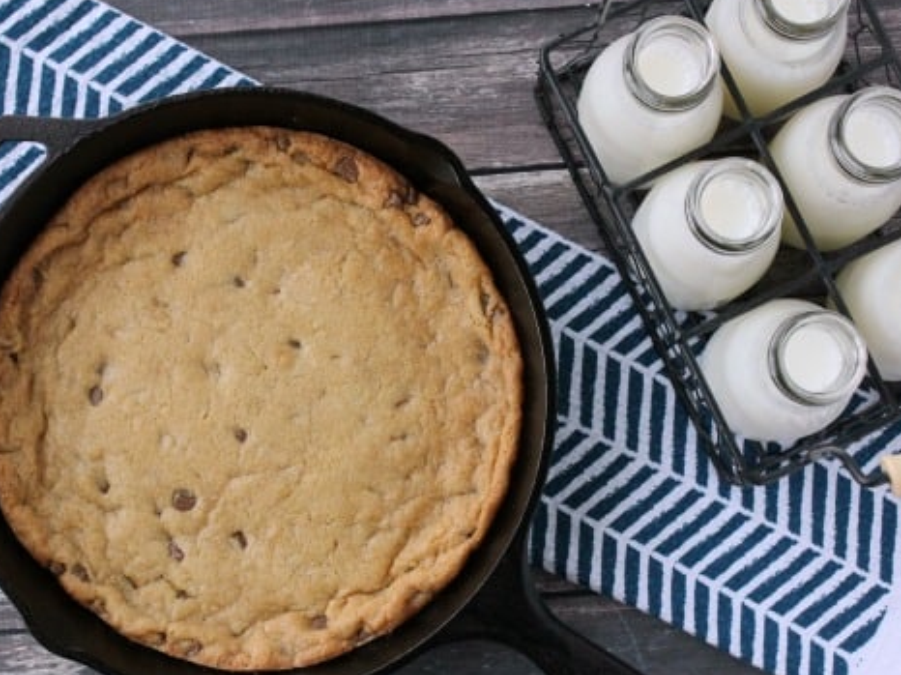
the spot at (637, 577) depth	33.3 inches
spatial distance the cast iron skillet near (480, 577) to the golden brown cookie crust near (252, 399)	5.0 inches
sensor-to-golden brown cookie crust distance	30.5 inches
